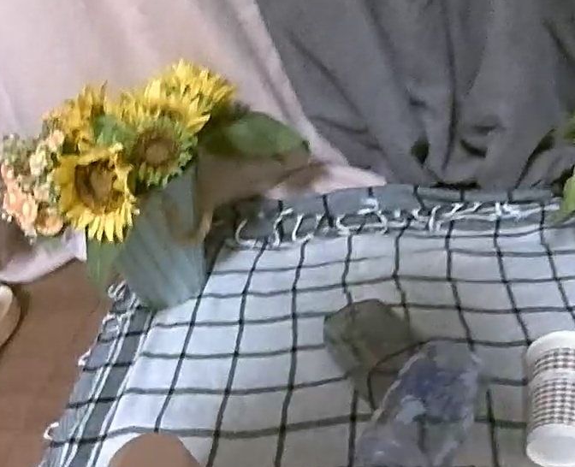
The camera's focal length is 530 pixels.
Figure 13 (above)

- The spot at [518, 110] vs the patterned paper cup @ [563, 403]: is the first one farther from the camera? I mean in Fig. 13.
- yes
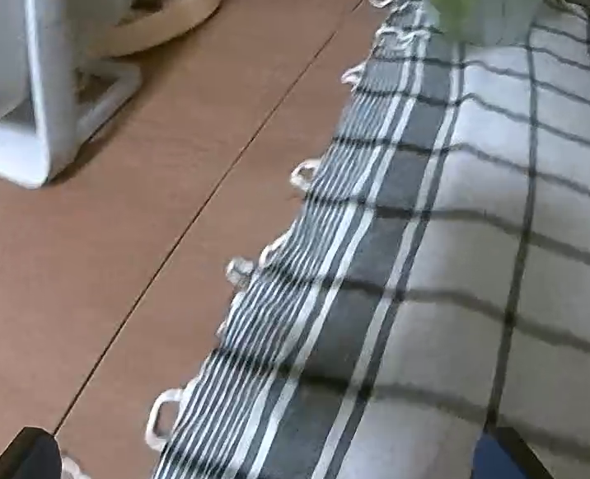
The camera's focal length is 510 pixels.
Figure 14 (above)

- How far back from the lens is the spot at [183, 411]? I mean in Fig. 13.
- 18.4 inches
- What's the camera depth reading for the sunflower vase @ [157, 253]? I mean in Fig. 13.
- 23.3 inches
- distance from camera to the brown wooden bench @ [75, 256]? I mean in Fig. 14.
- 11.4 inches
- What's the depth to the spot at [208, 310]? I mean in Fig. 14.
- 10.1 inches
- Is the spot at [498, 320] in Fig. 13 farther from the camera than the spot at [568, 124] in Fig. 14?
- yes
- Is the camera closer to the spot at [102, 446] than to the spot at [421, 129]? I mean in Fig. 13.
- yes
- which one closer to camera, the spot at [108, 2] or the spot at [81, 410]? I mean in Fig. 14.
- the spot at [81, 410]
